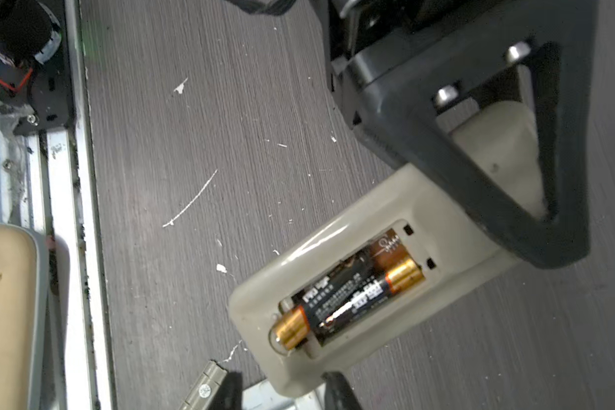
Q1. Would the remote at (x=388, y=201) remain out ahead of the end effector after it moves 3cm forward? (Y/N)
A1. Y

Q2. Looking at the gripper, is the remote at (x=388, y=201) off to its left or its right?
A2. Right

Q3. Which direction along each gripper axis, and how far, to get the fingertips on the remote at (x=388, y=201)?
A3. 3.8cm right, 3.2cm up and 4.5cm forward

